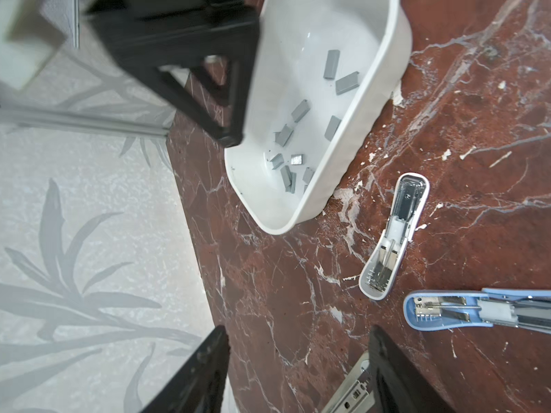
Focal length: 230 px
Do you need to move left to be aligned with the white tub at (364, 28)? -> Nope
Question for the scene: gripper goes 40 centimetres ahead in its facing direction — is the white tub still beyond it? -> Nope
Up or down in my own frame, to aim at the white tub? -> Up
